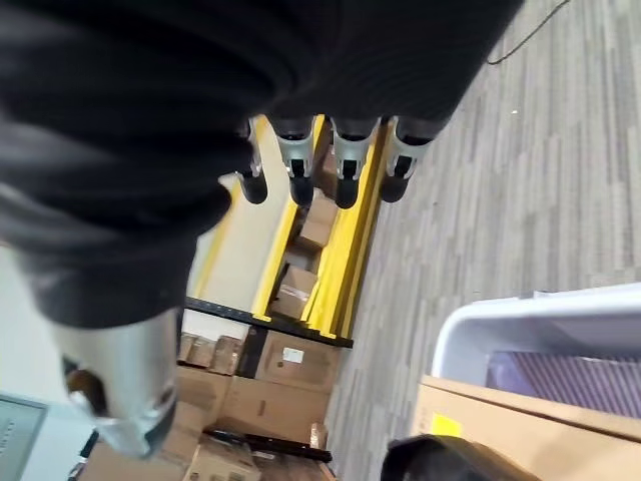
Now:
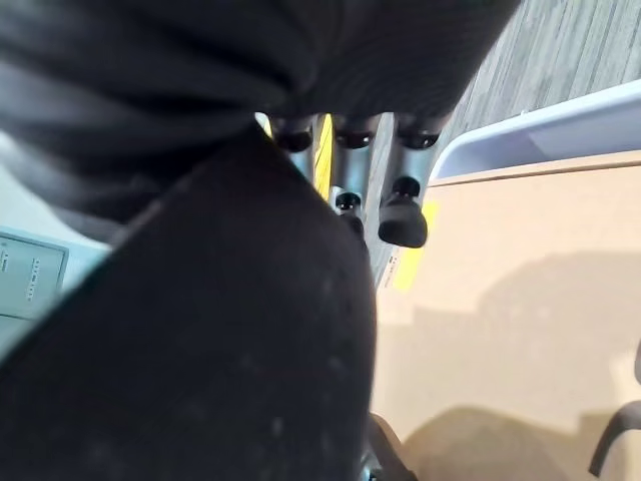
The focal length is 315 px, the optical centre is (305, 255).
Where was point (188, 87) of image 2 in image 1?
on the gripper
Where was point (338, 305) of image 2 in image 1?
out of view
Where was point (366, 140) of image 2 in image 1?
on the gripper
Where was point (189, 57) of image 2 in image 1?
on the gripper
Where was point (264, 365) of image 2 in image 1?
out of view
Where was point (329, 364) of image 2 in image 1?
out of view
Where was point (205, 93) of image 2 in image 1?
on the gripper
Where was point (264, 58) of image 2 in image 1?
on the gripper
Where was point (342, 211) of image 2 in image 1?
out of view
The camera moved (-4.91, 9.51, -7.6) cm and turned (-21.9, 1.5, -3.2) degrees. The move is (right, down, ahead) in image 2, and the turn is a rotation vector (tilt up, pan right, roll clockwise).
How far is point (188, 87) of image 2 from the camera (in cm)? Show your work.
Same point in image 1: it moves with the camera, so can't triangulate
Estimated depth ~ 4.9 cm
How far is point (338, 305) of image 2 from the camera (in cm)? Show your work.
Same point in image 1: out of view, so can't triangulate
Estimated depth ~ 7.5 cm
